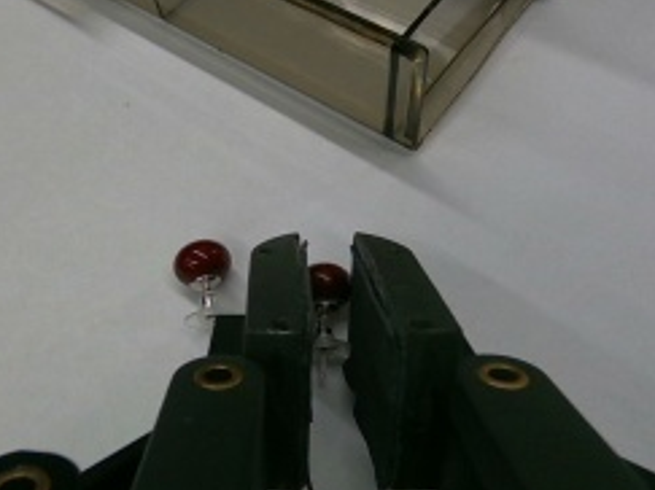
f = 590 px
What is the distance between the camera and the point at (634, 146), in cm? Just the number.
13.2
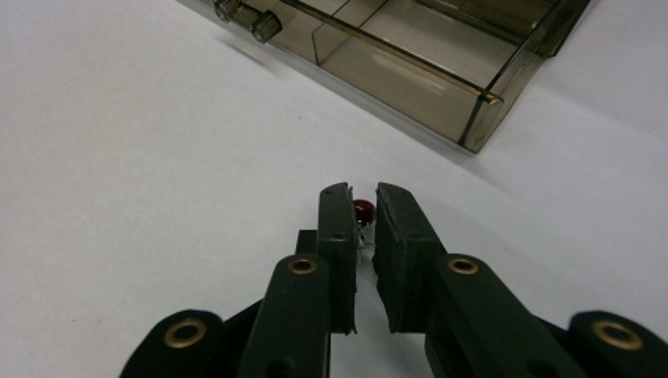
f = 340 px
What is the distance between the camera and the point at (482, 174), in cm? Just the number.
12.5
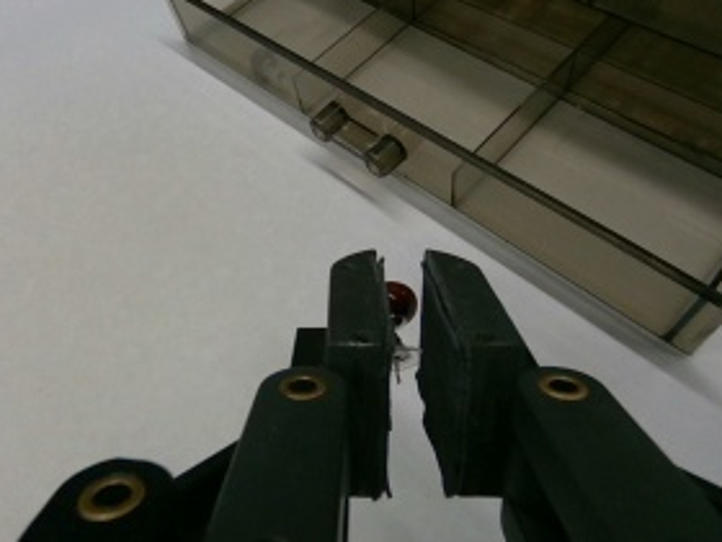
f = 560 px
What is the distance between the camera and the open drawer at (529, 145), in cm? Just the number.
19.3
